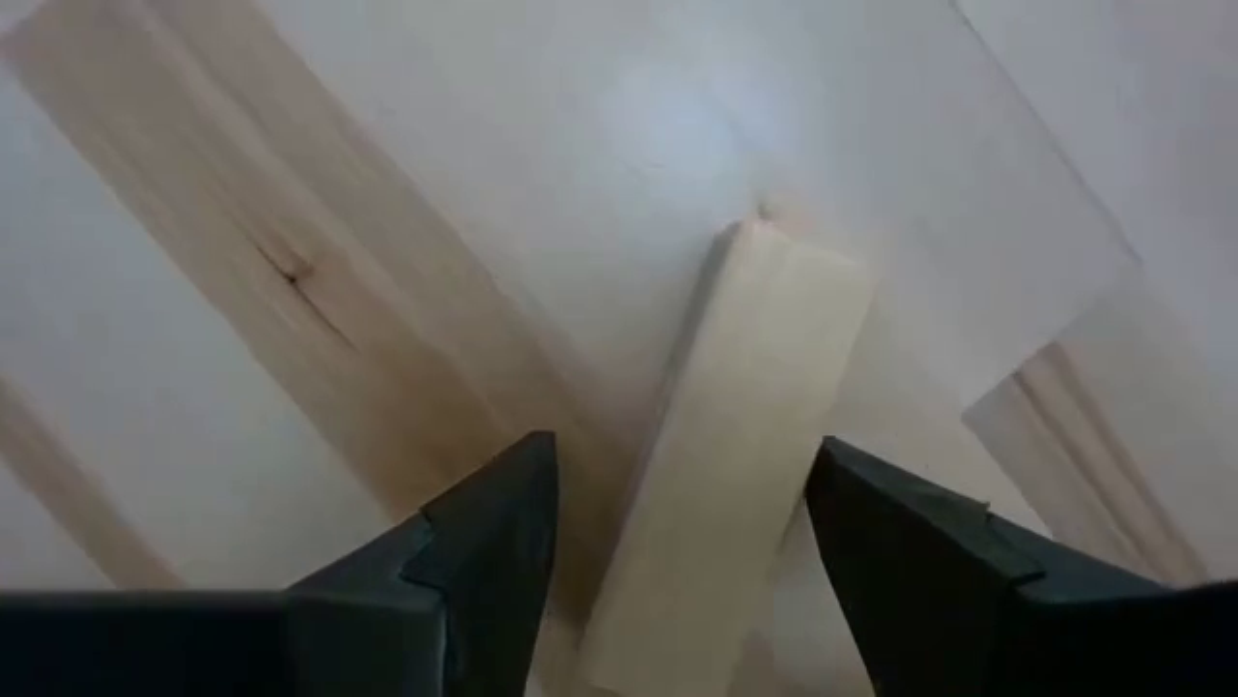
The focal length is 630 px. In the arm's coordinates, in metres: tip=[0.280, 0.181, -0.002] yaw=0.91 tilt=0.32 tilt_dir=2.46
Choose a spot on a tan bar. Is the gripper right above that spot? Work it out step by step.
Tan bar: pixel (726, 465)
Spot straight below the gripper: (689, 459)
Offset right in the picture ≈ 0.004 m
Offset up in the picture ≈ 0.001 m
Picture right, in the arm's axes = (cos(yaw), sin(yaw)) = (cos(0.91), sin(0.91)) = (0.614, 0.790)
Picture up, in the arm's axes = (-sin(yaw), cos(yaw)) = (-0.790, 0.614)
Move = offset right * picture right + offset up * picture up = 0.004 * (0.614, 0.790) + 0.001 * (-0.790, 0.614) = (0.002, 0.004) m
Target = tip + move = (0.280, 0.181) + (0.002, 0.004) = (0.282, 0.185) m
Distance to move = sqrt(0.002^2 + 0.004^2) = 0.004 m
Lined up (within 0.02 m)? 0.004 < 0.02, so yes
